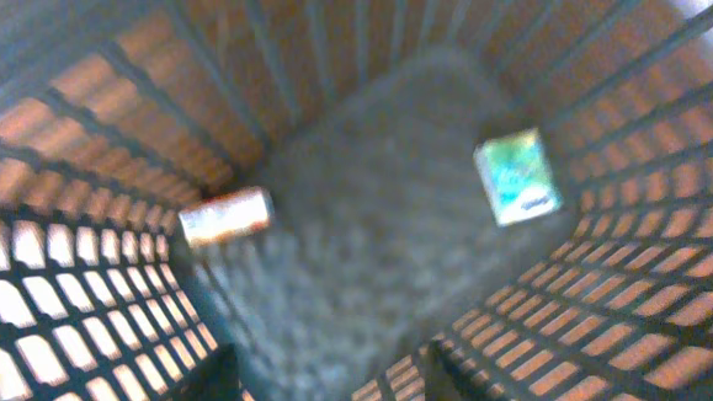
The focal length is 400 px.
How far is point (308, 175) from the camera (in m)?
0.391
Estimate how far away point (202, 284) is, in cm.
38.6
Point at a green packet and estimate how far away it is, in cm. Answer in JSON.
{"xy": [512, 166], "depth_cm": 38.4}
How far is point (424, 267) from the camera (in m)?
0.381
